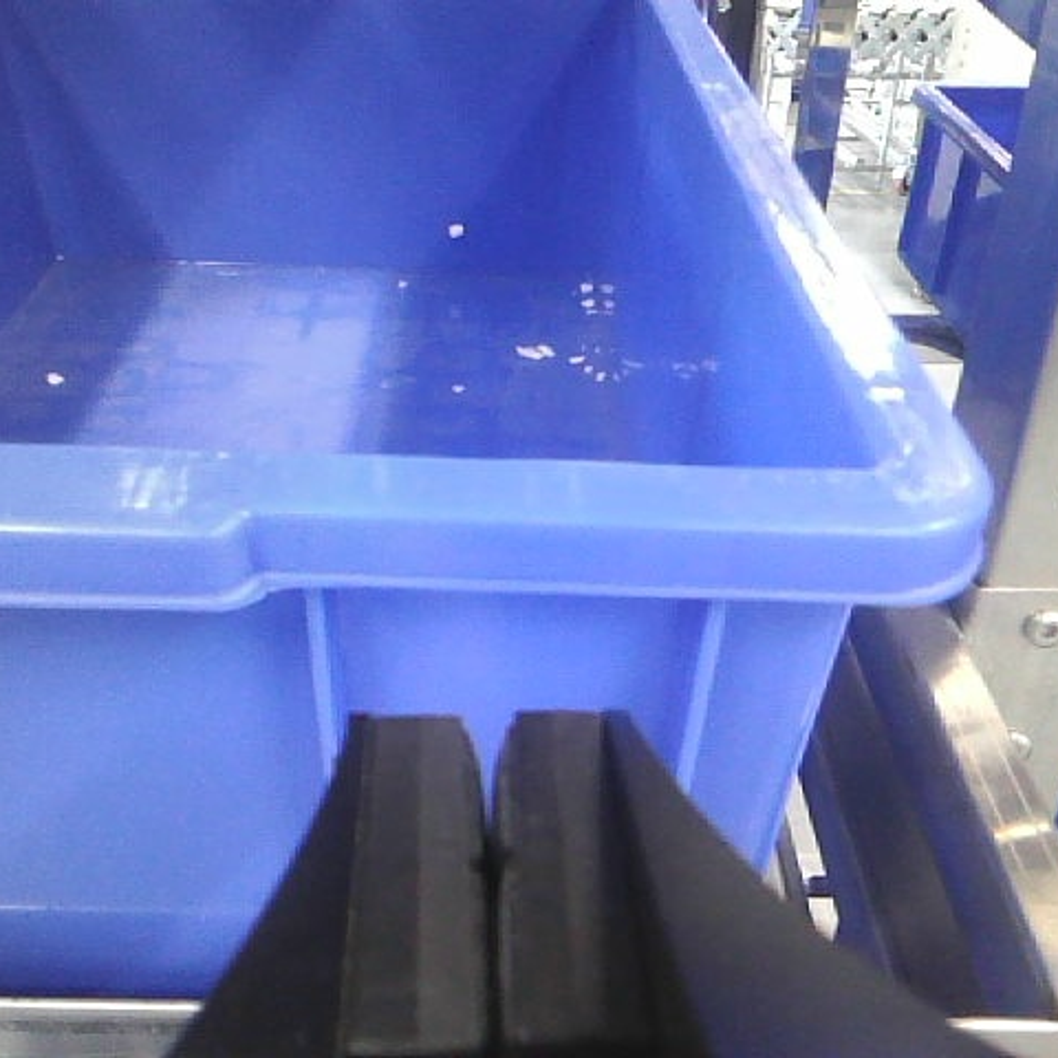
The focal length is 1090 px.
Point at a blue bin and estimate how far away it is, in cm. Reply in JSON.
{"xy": [968, 122], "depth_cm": 89.3}
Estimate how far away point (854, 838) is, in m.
0.340
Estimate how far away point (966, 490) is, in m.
0.178
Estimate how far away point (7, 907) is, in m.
0.232
